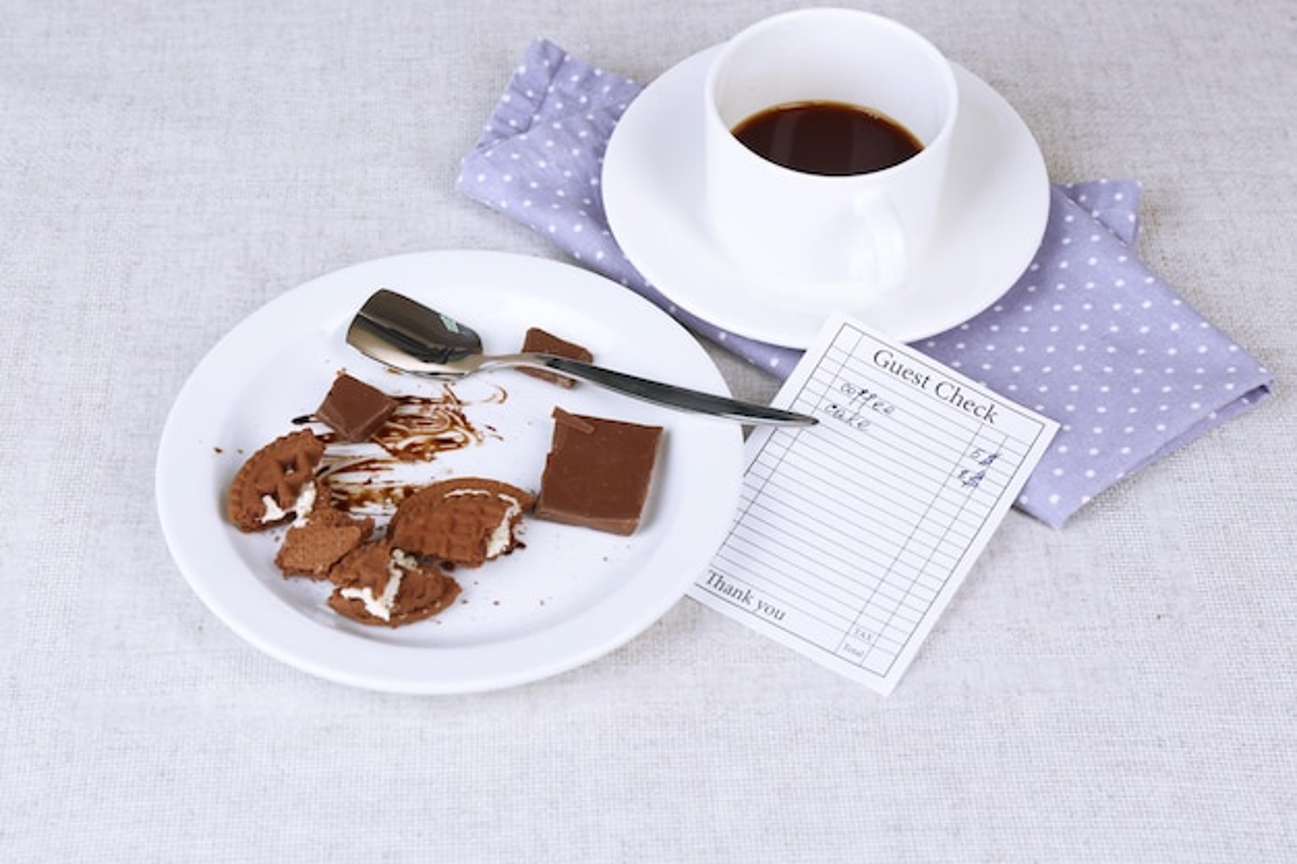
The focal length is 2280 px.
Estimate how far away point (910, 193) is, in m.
0.722
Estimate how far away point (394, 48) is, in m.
0.858
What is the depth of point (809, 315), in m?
0.746
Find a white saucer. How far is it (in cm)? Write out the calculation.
Location: (748, 295)
Opposite edges: (608, 208), (1043, 233)
Apparent span = √((1043 − 608)² + (233 − 208)²) = 436 px
Physical span ≈ 14.6 cm
Distance = focal length × physical span ÷ apparent span = 2280 × 14.6 ÷ 436 = 76.3 cm
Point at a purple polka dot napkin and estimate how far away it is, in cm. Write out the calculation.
Location: (1018, 344)
Opposite edges: (483, 133), (1248, 407)
Apparent span = √((1248 − 483)² + (407 − 133)²) = 813 px
Physical span ≈ 27.1 cm
Distance = focal length × physical span ÷ apparent span = 2280 × 27.1 ÷ 813 = 76.0 cm
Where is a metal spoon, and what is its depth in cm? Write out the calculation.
Location: (463, 355)
Opposite edges: (351, 326), (815, 421)
Apparent span = √((815 − 351)² + (421 − 326)²) = 474 px
Physical span ≈ 15.3 cm
Distance = focal length × physical span ÷ apparent span = 2280 × 15.3 ÷ 474 = 73.6 cm
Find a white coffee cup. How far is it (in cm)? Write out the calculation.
Location: (823, 206)
Opposite edges: (819, 303), (838, 9)
Apparent span = √((838 − 819)² + (303 − 9)²) = 295 px
Physical span ≈ 9.6 cm
Distance = focal length × physical span ÷ apparent span = 2280 × 9.6 ÷ 295 = 74.2 cm
